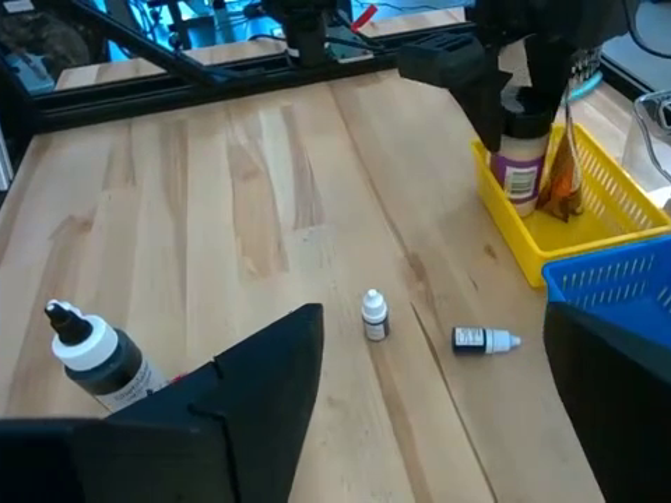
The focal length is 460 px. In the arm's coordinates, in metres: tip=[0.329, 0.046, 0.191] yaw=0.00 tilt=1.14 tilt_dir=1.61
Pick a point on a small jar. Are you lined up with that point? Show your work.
Small jar: at (519, 165)
Going straight down, the gripper lands: below the picture
Offset right in the picture ≈ 0.072 m
Offset up in the picture ≈ 0.249 m
Picture right, in the arm's axes = (cos(yaw), sin(yaw)) = (cos(0.00), sin(0.00)) = (1.000, 0.000)
Picture up, in the arm's axes = (-sin(yaw), cos(yaw)) = (0.000, 1.000)
Move = offset right * picture right + offset up * picture up = 0.072 * (1.000, 0.000) + 0.249 * (0.000, 1.000) = (0.072, 0.249) m
Target = tip + move = (0.329, 0.046) + (0.072, 0.249) = (0.401, 0.295) m
Distance to move = sqrt(0.072^2 + 0.249^2) = 0.259 m
Lined up (within 0.02 m)? 0.259 >= 0.02, so no
